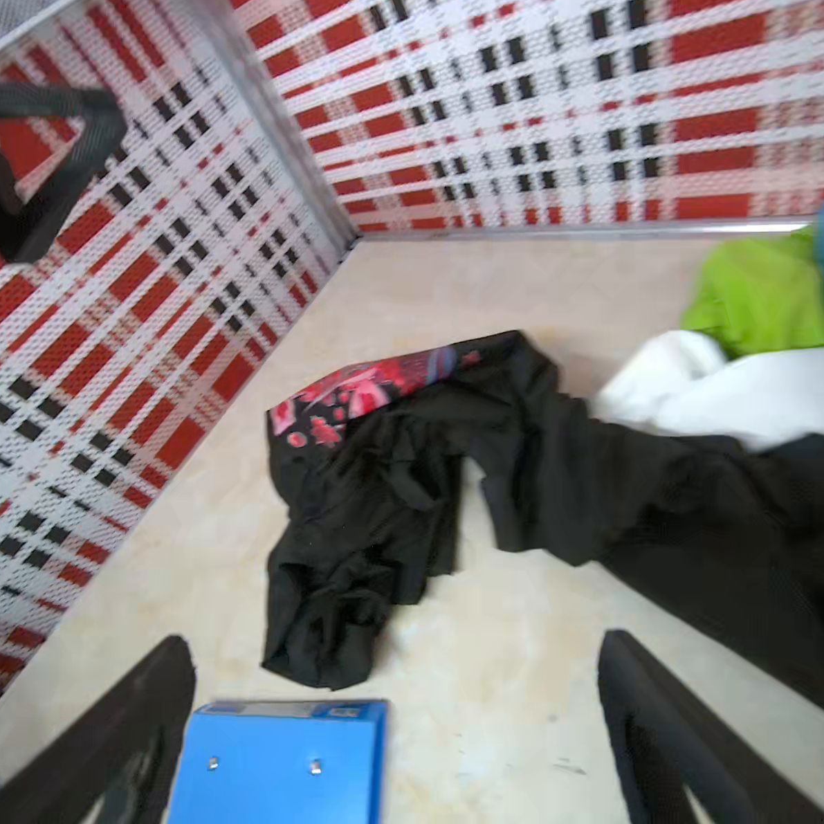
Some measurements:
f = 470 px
Fingers closer to the black cloth at (777, 545) or the white cloth at (763, 398)?
a) the black cloth
b) the white cloth
a)
